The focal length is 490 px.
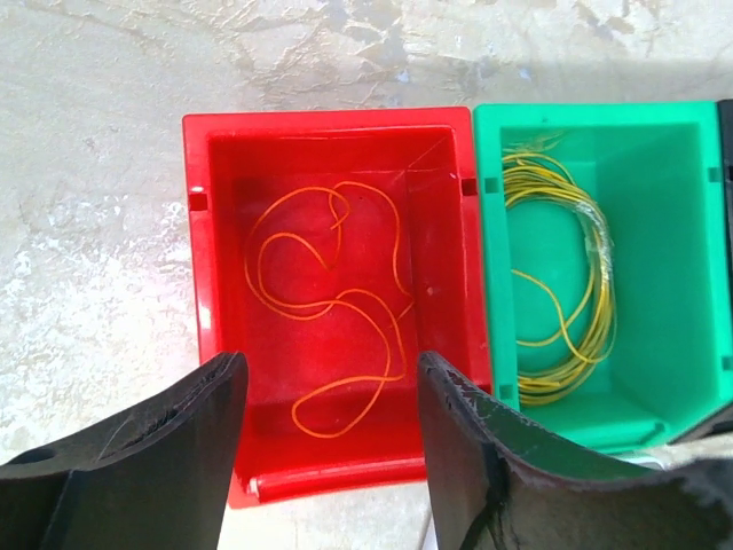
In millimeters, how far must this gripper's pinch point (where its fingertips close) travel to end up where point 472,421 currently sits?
65

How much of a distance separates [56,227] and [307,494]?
188mm

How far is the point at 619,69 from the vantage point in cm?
31.2

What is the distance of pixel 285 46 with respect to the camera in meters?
0.28

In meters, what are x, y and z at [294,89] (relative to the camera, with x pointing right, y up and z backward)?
(-0.040, 0.104, -0.276)

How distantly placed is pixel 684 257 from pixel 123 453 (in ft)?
0.86

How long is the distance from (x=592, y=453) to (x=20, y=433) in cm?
28.3

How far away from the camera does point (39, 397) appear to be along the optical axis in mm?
251

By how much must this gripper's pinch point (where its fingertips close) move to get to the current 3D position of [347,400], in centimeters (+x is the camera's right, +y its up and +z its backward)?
(0.0, -4.5, -13.0)

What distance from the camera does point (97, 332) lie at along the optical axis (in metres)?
0.26

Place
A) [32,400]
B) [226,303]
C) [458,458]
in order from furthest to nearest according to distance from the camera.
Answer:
1. [32,400]
2. [226,303]
3. [458,458]

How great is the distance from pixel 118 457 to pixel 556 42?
0.33 m

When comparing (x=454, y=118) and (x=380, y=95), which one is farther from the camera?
(x=380, y=95)

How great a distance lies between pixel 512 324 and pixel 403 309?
8.3 cm

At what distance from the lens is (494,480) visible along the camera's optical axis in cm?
6.9

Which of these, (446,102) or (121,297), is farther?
(446,102)

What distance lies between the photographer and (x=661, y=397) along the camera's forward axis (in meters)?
0.27

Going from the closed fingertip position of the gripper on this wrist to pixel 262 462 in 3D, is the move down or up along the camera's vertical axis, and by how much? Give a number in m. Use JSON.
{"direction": "down", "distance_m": 0.065}

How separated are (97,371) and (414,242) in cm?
18.5

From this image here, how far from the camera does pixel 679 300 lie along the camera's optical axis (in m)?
0.25

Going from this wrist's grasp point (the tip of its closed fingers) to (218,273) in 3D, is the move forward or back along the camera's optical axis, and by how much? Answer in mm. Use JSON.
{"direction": "forward", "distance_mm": 46}

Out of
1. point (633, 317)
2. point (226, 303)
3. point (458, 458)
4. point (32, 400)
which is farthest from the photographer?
point (633, 317)

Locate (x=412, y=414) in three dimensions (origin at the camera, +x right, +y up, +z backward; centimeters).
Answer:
(2.6, -7.8, -27.8)

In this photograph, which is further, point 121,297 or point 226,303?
point 121,297

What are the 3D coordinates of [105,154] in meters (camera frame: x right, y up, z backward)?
(-0.139, 0.064, -0.258)

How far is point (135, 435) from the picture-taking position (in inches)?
3.18

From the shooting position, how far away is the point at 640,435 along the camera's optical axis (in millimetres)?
266
